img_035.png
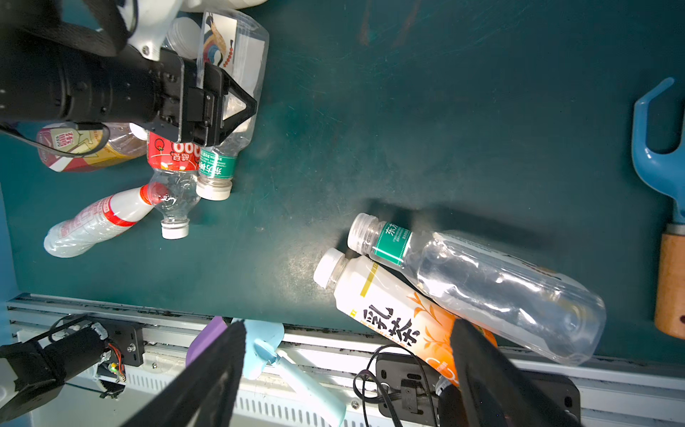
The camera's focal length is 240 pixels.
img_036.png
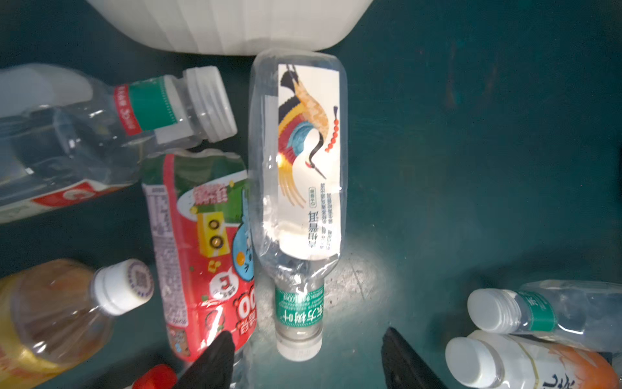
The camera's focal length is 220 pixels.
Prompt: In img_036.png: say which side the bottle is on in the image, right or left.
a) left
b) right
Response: b

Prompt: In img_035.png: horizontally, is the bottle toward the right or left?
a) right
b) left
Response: a

